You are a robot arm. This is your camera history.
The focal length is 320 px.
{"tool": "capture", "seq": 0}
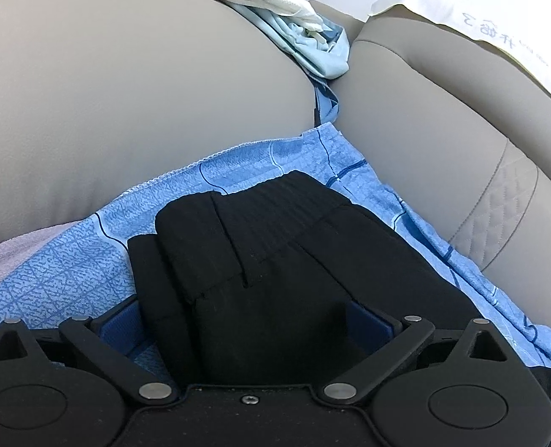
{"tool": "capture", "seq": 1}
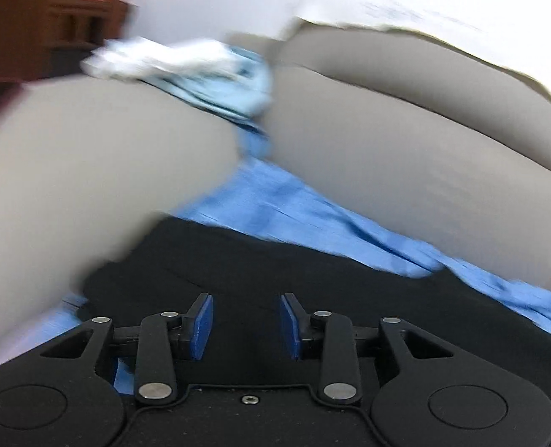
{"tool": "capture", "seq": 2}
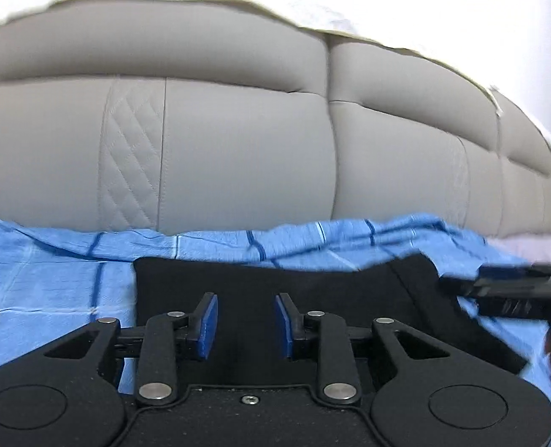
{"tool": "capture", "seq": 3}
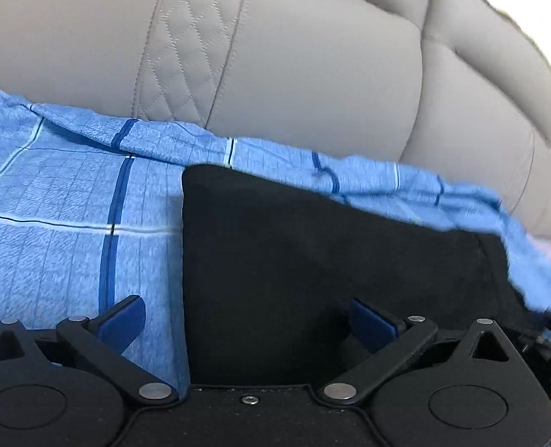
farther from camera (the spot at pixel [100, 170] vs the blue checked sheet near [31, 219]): spot at pixel [100, 170]
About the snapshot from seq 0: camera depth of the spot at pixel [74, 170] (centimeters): 15.5
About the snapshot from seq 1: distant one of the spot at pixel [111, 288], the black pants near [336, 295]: black pants near [336, 295]
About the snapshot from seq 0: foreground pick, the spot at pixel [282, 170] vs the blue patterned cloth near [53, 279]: blue patterned cloth near [53, 279]
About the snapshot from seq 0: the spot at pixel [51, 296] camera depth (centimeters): 11.8
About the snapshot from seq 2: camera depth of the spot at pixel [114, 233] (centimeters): 35.2
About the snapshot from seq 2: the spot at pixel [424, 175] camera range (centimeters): 57.9
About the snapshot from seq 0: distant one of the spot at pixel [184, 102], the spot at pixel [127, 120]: spot at pixel [184, 102]
